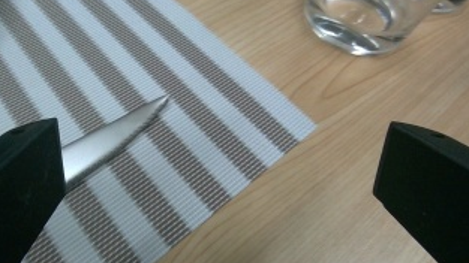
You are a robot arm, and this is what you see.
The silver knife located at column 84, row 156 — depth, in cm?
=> The silver knife located at column 84, row 156 sits 14.4 cm from the camera.
